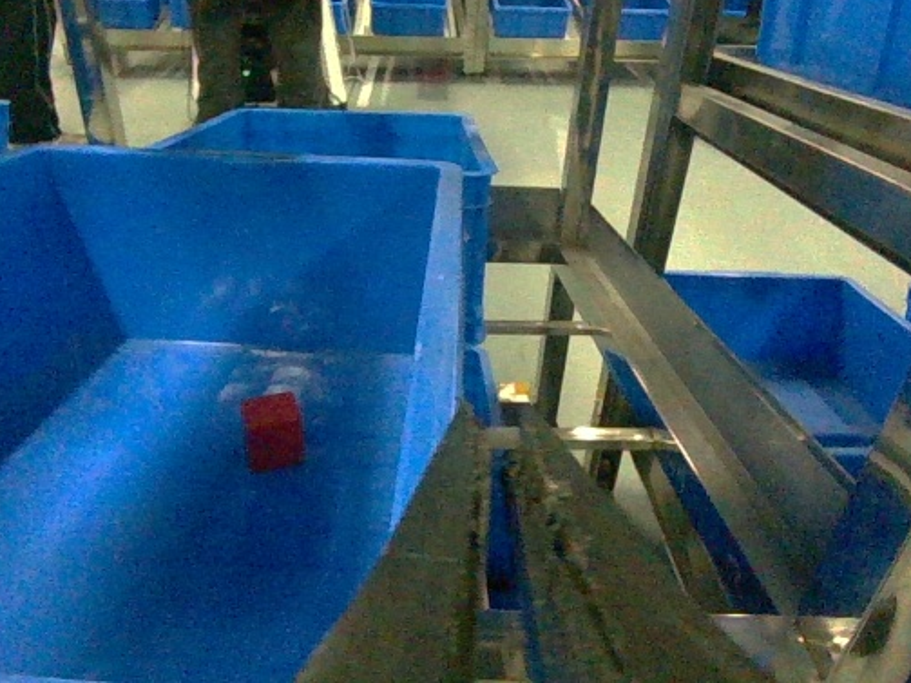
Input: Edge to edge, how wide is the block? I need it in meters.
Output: 0.037 meters.
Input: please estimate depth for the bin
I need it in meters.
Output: 0.310 meters.
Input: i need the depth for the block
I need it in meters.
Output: 0.471 meters.
